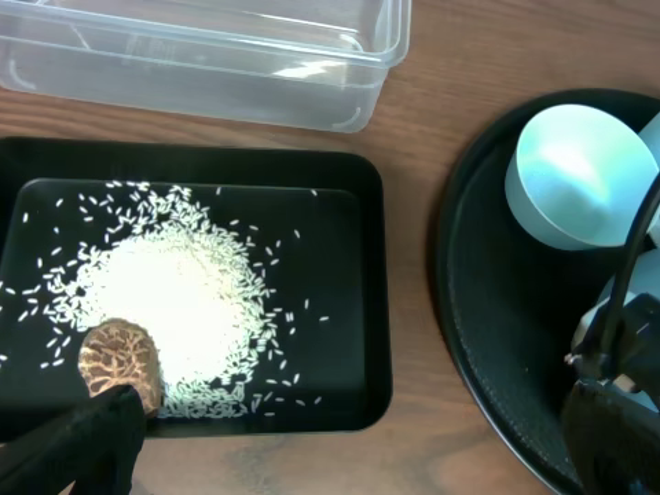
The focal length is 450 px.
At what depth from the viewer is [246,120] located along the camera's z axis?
366 millimetres

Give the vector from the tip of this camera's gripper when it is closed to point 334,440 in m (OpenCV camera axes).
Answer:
(-0.001, 0.094, 0.201)

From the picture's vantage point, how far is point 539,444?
0.301m

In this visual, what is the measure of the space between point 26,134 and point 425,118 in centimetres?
31.7

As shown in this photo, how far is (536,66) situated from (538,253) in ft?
0.645

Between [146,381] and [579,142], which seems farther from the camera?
[579,142]

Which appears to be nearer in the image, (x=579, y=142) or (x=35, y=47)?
(x=35, y=47)

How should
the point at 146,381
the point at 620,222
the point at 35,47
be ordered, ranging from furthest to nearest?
the point at 620,222 → the point at 35,47 → the point at 146,381

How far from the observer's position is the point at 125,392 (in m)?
0.092

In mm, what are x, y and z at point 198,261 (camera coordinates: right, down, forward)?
(-93, 10, 324)

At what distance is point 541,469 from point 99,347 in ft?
0.977

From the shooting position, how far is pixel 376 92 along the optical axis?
0.321 metres

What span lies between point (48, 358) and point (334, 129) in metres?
0.262

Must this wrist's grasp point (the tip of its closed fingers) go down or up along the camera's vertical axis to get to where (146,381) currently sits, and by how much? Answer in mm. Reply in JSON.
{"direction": "down", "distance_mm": 48}

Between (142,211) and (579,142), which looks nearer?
(142,211)

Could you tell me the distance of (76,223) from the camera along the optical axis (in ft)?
1.069

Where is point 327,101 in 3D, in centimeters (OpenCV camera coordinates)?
(-0.1, -10.9, 33.3)

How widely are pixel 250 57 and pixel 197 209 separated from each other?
116 millimetres

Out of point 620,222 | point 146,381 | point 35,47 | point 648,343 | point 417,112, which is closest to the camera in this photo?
point 648,343

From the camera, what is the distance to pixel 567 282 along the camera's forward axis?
343 millimetres

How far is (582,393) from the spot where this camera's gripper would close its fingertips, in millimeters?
47

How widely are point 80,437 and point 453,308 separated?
0.933 ft

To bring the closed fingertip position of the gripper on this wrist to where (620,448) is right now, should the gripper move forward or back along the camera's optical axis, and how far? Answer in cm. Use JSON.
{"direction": "back", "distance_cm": 2.3}

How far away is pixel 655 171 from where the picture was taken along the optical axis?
0.331 meters

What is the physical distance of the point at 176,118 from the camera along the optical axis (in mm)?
365

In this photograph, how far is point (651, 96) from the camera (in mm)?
419

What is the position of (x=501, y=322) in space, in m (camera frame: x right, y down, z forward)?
(0.129, 0.056, 0.328)
